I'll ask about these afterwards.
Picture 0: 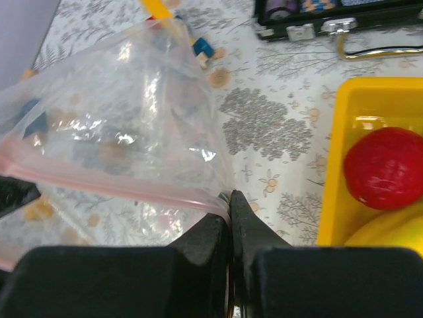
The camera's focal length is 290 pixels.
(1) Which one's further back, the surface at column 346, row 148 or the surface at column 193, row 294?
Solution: surface at column 346, row 148
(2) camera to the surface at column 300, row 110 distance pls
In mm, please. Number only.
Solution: 337
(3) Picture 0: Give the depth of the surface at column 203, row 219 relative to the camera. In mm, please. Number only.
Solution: 103
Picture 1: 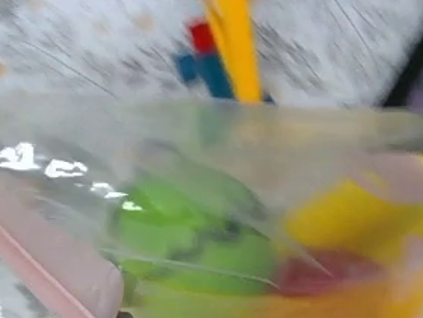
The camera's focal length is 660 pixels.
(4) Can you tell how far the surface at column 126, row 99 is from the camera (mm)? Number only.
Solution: 571
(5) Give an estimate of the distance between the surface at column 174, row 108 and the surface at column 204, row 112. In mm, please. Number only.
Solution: 26
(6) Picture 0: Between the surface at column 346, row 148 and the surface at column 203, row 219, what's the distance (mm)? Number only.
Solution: 244
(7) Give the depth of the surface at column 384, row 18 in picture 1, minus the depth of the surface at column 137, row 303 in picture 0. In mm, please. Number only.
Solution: 551
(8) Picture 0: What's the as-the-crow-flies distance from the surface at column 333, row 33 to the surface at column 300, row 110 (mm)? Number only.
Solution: 92
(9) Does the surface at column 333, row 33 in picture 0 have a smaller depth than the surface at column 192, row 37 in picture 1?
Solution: yes
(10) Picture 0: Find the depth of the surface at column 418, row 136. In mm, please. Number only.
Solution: 227
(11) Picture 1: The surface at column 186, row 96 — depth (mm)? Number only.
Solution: 565
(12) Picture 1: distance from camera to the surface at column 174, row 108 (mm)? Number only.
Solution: 558
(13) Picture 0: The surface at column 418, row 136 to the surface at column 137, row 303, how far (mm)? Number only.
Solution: 271
